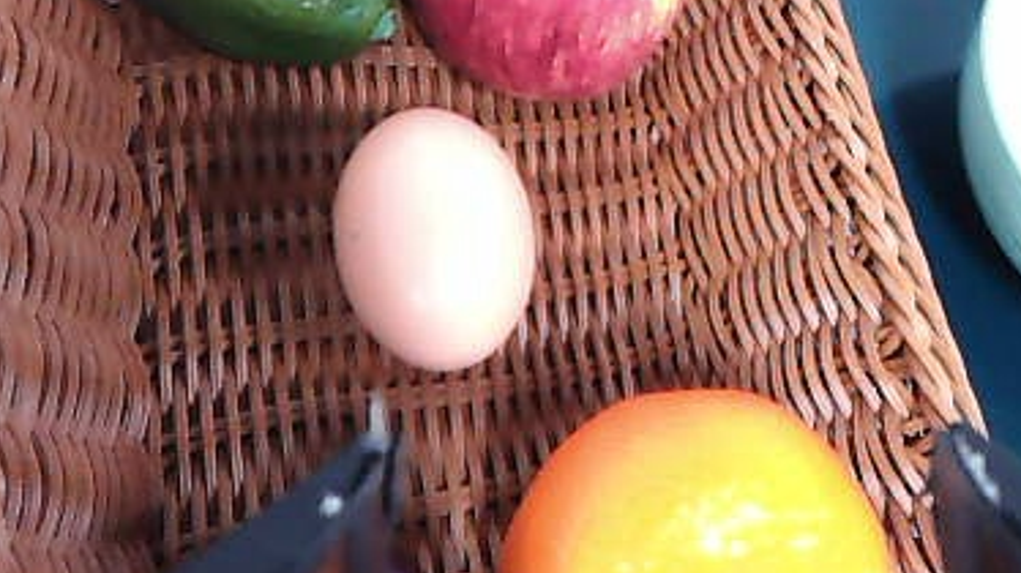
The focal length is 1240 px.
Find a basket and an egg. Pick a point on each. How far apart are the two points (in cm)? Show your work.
Basket: at (143, 353), depth ≈ 26.9 cm
Egg: at (435, 222), depth ≈ 26.2 cm
Offset in the image plane ≈ 7.0 cm
Depth offset = 26.9 - 26.2 = 0.7 cm
Distance = √(offset in the image plane² + depth offset²) = √(7.0² + 0.7²) = 7.0 cm
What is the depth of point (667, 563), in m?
0.228
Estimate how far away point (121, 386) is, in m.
0.257
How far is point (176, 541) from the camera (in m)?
0.258
